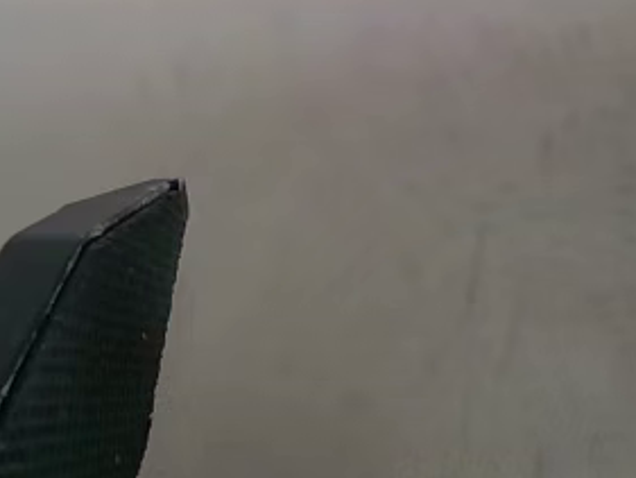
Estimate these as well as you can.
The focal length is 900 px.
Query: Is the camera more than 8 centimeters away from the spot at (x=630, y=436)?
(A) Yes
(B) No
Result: (A)
